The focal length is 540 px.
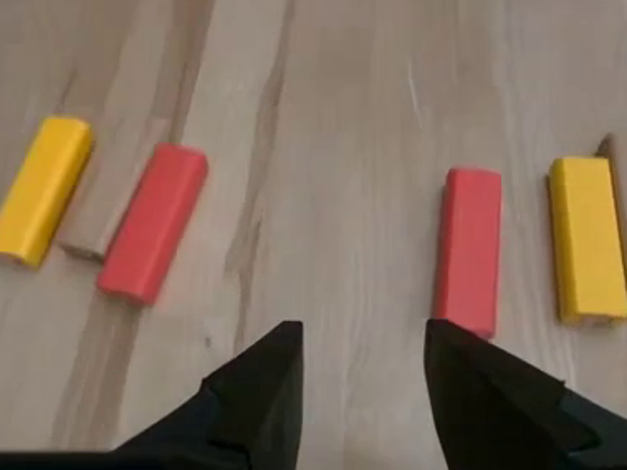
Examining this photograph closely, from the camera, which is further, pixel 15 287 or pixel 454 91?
pixel 454 91

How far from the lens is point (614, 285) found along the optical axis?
21.7 cm

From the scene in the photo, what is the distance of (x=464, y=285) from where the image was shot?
22.1 cm

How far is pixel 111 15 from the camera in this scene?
317 millimetres

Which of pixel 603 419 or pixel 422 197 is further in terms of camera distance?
pixel 422 197

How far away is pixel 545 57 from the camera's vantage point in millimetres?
287

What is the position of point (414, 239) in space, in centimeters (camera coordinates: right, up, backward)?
(4.6, -0.2, -24.6)

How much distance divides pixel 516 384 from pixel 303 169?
20.1 centimetres

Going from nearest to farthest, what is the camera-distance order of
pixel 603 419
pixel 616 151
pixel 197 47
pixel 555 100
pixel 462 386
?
pixel 603 419
pixel 462 386
pixel 616 151
pixel 555 100
pixel 197 47

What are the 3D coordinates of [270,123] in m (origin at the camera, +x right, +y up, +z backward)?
(-0.022, 0.057, -0.278)

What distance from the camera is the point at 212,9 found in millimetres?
315

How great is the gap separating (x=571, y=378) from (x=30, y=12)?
35.1 centimetres

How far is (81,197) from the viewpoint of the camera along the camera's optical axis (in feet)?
0.828

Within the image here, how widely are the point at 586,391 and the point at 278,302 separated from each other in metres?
0.132

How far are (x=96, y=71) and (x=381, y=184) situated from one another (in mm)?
171

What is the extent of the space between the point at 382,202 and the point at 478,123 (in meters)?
0.067

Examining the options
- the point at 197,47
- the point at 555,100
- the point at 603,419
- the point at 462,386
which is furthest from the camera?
the point at 197,47

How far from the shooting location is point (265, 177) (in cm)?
26.4

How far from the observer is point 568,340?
0.223m

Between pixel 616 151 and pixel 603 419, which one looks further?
pixel 616 151

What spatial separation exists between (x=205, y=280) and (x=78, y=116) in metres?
0.121

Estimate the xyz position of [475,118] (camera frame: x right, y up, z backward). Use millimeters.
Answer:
(82, 59, -273)

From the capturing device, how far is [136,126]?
26.4 cm
